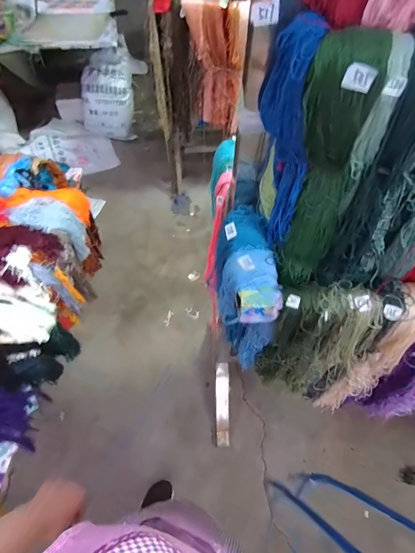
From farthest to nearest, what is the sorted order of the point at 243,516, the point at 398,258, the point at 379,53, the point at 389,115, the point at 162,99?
1. the point at 162,99
2. the point at 243,516
3. the point at 398,258
4. the point at 389,115
5. the point at 379,53

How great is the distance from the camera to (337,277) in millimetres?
535

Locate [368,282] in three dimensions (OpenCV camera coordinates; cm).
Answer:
(27.9, 1.0, 54.8)

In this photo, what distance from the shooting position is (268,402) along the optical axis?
4.177 ft

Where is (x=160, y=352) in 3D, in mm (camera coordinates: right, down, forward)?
(-223, 365, 1515)

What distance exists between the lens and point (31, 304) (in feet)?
2.979

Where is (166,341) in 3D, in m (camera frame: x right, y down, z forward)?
(-0.199, 0.315, 1.525)

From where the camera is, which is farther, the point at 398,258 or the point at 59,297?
the point at 59,297

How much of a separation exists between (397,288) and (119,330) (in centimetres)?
125.4

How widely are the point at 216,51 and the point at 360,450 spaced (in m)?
1.758

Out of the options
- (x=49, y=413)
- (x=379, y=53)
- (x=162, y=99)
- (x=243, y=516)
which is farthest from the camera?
(x=162, y=99)

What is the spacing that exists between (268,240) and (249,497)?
105.6 cm

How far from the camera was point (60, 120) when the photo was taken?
2.243 m

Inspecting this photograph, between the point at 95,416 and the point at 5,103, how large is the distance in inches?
83.11

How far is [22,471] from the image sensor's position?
1.277 meters

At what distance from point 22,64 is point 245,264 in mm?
2297

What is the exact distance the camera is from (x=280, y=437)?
1.217m

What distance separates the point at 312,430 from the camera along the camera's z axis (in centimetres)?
117.0

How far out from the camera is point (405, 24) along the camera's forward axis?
308 mm

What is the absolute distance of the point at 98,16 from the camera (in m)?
2.218

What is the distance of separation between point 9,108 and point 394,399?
2661 mm

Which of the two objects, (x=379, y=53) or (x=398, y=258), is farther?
(x=398, y=258)

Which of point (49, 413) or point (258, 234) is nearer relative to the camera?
point (258, 234)
